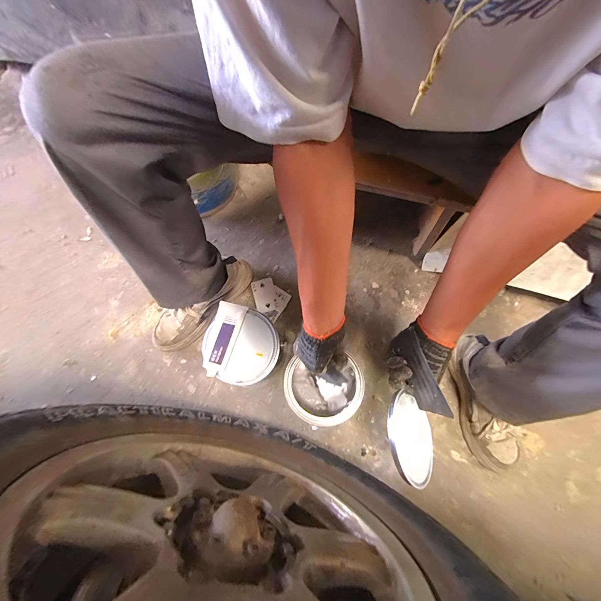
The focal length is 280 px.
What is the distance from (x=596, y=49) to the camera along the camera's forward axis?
0.180 metres

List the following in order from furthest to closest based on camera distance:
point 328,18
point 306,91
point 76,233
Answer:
point 76,233 → point 306,91 → point 328,18

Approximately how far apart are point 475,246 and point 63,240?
99.1 cm

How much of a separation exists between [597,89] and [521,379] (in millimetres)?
398

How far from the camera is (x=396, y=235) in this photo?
0.753m

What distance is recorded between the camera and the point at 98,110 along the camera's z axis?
27.5cm

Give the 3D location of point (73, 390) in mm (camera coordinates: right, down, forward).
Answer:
(-536, 212, 672)

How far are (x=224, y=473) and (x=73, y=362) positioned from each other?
19.72 inches

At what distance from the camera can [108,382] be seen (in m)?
0.681

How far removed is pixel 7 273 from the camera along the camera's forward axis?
748mm

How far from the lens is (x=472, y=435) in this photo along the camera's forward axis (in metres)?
0.603

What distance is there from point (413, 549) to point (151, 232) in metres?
0.558

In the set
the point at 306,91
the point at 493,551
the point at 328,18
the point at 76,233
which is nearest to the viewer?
the point at 328,18

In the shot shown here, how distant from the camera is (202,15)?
23.6 cm

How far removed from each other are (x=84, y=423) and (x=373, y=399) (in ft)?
1.808

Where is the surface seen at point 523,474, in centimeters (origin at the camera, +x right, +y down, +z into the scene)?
(47.9, 37.3, 61.0)

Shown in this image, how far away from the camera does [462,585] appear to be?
11.66 inches

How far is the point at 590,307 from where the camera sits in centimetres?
33.9

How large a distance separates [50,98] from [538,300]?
93.8 centimetres

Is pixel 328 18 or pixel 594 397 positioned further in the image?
pixel 594 397

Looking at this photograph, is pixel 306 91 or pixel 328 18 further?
pixel 306 91

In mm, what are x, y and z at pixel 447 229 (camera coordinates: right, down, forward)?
(323, -155, 625)

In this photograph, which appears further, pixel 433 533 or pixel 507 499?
pixel 507 499
